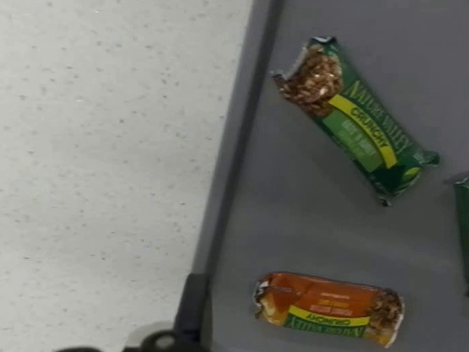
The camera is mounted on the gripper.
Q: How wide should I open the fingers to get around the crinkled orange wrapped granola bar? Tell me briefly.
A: That'd be about 4.3 centimeters.
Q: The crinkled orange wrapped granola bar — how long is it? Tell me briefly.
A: It comes to about 12.4 centimeters.
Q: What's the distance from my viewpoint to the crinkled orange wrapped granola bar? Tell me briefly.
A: Estimated at 38.8 centimeters.
